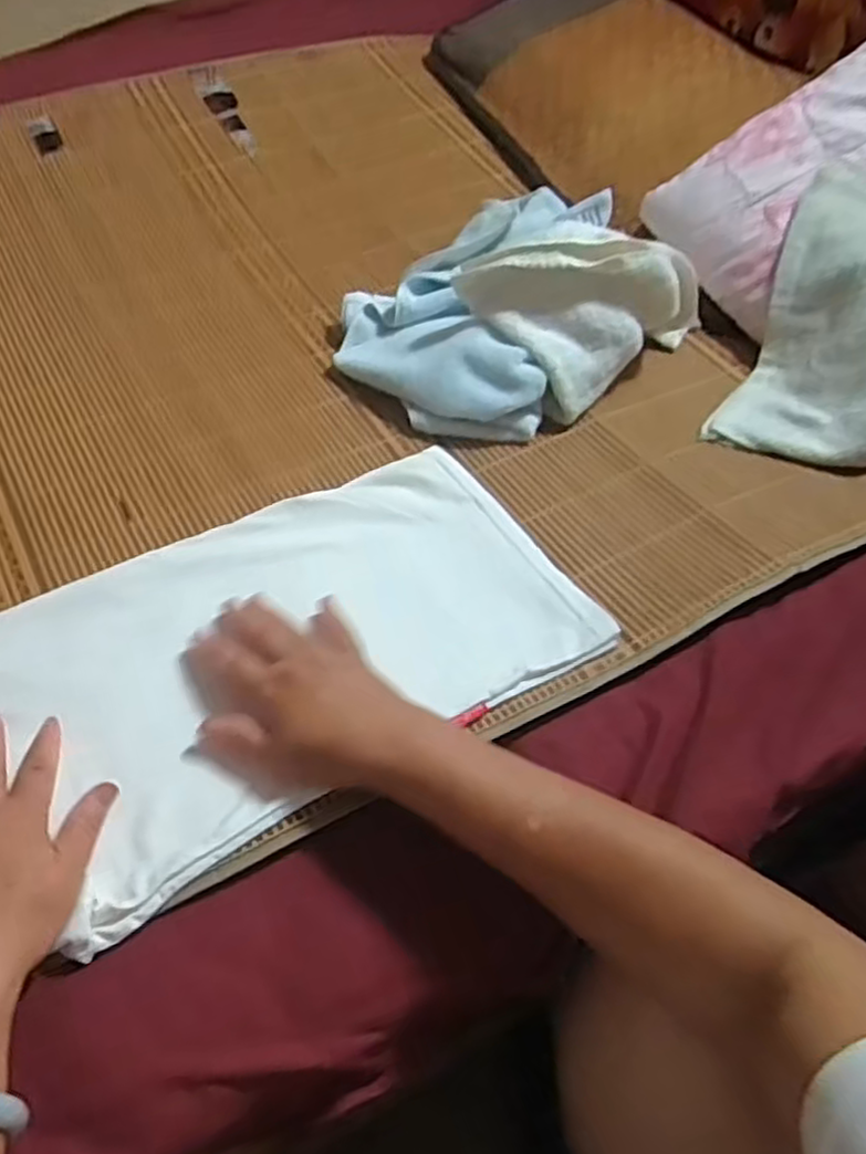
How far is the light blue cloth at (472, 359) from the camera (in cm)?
72.9
